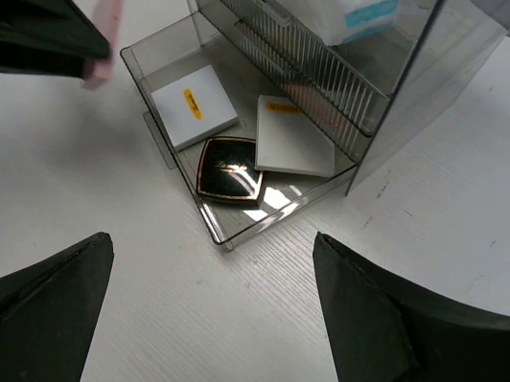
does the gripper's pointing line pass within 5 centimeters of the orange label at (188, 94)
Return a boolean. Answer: False
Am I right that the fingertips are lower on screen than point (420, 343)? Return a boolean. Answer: False
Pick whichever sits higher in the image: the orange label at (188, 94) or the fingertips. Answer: The orange label at (188, 94)
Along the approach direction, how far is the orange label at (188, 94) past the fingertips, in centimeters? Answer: About 26.7 centimeters
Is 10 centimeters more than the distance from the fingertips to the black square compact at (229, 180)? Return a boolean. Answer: False
